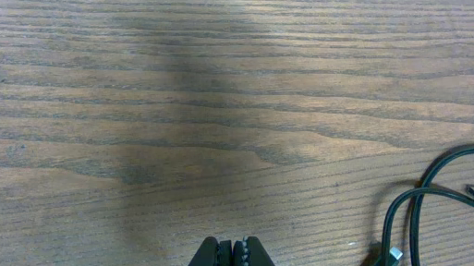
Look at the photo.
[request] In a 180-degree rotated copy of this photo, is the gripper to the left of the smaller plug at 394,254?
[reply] No
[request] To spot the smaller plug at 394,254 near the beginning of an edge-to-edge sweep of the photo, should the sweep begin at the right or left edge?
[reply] Right
